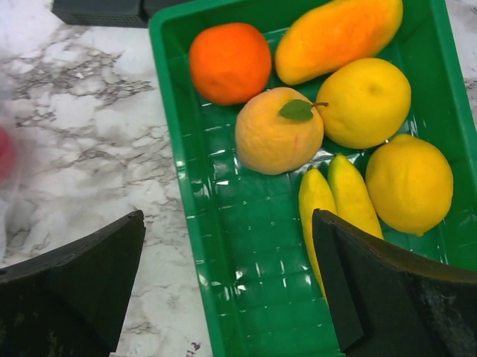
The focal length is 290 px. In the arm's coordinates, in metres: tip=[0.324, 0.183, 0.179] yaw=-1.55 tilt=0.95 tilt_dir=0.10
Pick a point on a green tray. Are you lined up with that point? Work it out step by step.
Green tray: at (265, 308)
Where the gripper would land if lowered vertically: (254, 210)
Gap right in the image ≈ 0.010 m
Gap up in the image ≈ -0.102 m
Image right, in the arm's axes = (cos(yaw), sin(yaw)) = (cos(-1.55), sin(-1.55)) = (0.021, -1.000)
Image up, in the arm's axes = (-sin(yaw), cos(yaw)) = (1.000, 0.021)
Move = gap right · image right + gap up · image up = 0.010 · (0.021, -1.000) + (-0.102) · (1.000, 0.021) = (-0.102, -0.012) m
Target = tip + move = (0.324, 0.183) + (-0.102, -0.012) = (0.222, 0.171) m
Distance to move = √((-0.102)² + (-0.012)²) = 0.103 m
Lined up (within 0.02 m)? 0.103 ≥ 0.02, so no
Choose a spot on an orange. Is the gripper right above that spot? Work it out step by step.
Orange: at (229, 53)
Where the gripper would land if lowered vertically: (254, 210)
Gap right in the image ≈ -0.012 m
Gap up in the image ≈ 0.130 m
Image right, in the arm's axes = (cos(yaw), sin(yaw)) = (cos(-1.55), sin(-1.55)) = (0.021, -1.000)
Image up, in the arm's axes = (-sin(yaw), cos(yaw)) = (1.000, 0.021)
Move = gap right · image right + gap up · image up = -0.012 · (0.021, -1.000) + 0.130 · (1.000, 0.021) = (0.130, 0.015) m
Target = tip + move = (0.324, 0.183) + (0.130, 0.015) = (0.454, 0.198) m
Distance to move = √(0.130² + 0.015²) = 0.131 m
Lined up (within 0.02 m)? 0.131 ≥ 0.02, so no
